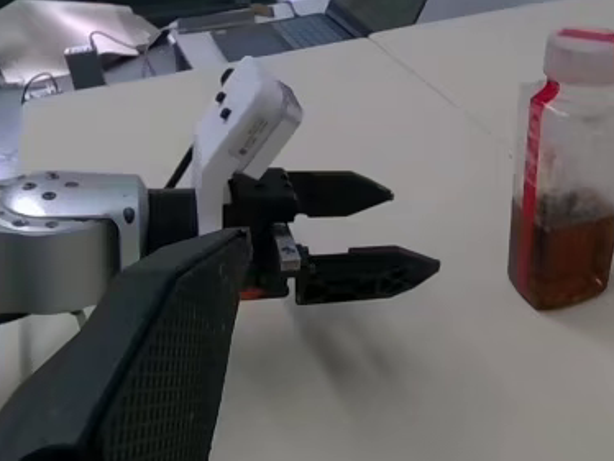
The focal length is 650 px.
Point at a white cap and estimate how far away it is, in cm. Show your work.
Pixel: (588, 56)
Endpoints: (584, 82), (587, 30)
Size in the image = sqrt((587 - 584)^2 + (82 - 30)^2) = 52 px
Actual size ≈ 2.5 cm
Depth = focal length * actual size / size in the image = 650 * 2.5 / 52 = 31.2 cm
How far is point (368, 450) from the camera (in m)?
0.307
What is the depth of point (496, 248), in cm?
43.0
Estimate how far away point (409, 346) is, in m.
0.360
